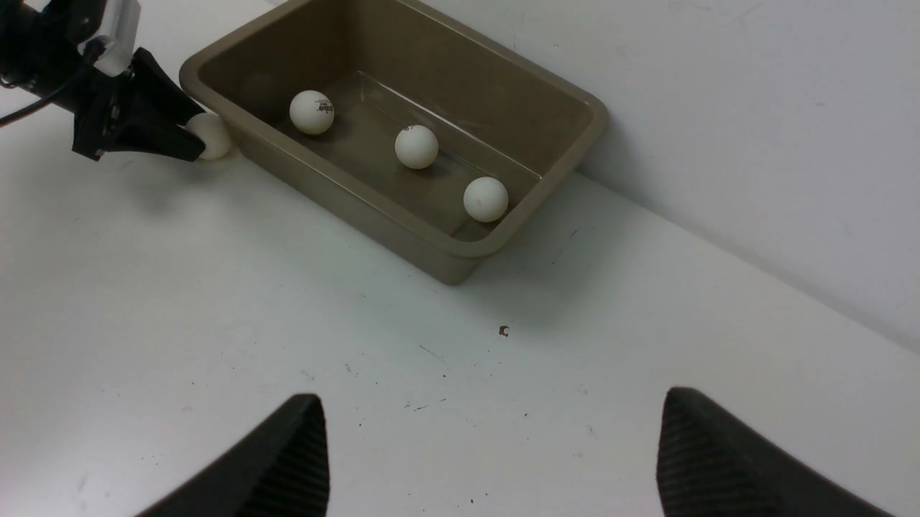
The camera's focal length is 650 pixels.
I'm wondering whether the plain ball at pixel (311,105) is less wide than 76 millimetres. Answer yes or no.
yes
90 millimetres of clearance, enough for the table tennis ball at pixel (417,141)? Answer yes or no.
yes
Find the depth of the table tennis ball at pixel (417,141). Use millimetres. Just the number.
587
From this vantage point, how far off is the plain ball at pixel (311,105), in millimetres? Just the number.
586
